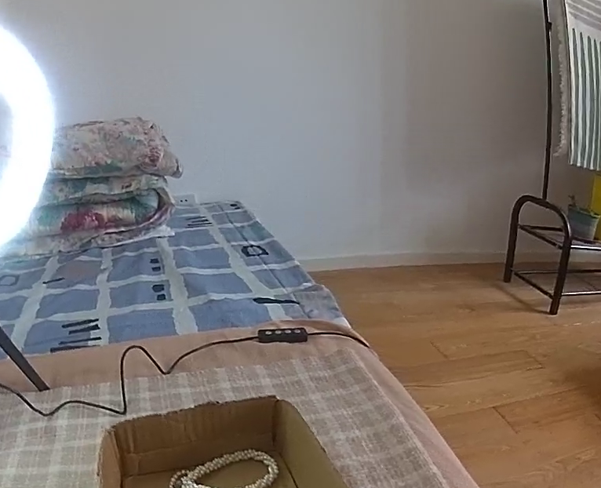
**Tell me the distance from the camera to pixel (317, 84). Give it in meters. No need to be exact. Format: JSON**
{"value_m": 1.7}

**Please tell me the depth of pixel (92, 26) as seen from the camera. Give it in meters. No need to be exact. Format: JSON**
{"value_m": 1.5}

**From where this photo was taken, how far away is pixel (278, 30)? Give it in meters. No need to be exact. Format: JSON**
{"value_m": 1.6}

**Estimate how far from the lens pixel (314, 200) is. Give it in meters. No need to be exact. Format: JSON**
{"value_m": 1.9}

**distance camera pixel (107, 242)
Give it in meters. No need to be exact. Format: JSON**
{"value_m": 1.2}

**At what distance from the camera does pixel (472, 63) appear? Give it in meters. No need to be exact. Format: JSON**
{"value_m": 1.9}

**Give me the depth of pixel (427, 53). Give it in meters. No need to be exact. Format: JSON**
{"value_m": 1.8}

